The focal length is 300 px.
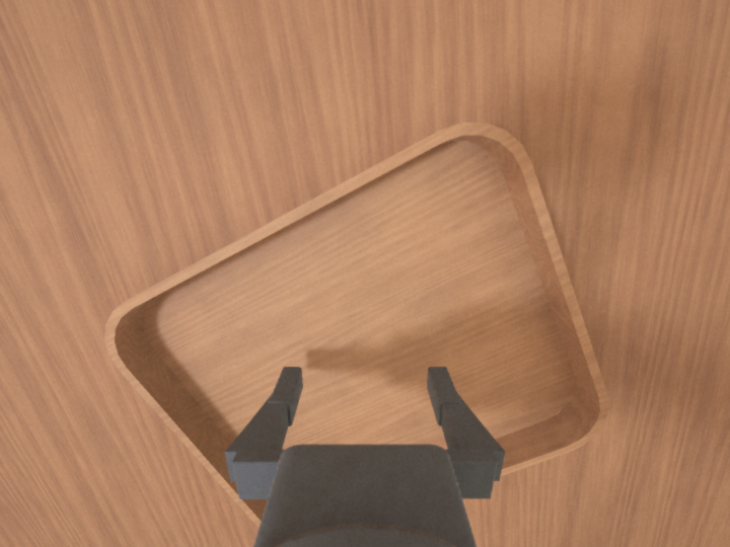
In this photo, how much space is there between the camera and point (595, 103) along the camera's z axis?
0.144m

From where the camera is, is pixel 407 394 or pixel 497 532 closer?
pixel 407 394

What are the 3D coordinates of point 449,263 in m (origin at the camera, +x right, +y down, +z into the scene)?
(0.046, -0.005, 0.165)

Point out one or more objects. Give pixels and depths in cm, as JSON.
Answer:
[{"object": "tray", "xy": [378, 315], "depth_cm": 17.5}]

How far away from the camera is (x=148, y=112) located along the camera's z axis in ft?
0.479

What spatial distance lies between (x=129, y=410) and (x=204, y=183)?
162 millimetres

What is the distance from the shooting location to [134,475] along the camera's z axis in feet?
0.714

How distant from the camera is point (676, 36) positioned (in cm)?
13.6

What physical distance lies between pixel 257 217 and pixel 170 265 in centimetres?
5.8

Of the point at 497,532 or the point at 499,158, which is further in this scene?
the point at 497,532

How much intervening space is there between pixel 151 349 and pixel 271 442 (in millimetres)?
112

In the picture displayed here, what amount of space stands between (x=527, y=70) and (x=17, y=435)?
1.247 feet

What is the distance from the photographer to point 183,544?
0.786 feet

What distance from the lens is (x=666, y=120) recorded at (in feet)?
0.479

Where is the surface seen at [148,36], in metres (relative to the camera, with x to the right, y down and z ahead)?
(-0.098, -0.107, 0.137)

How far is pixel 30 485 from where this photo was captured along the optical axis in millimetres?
221

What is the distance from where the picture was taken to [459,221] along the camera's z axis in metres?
0.158
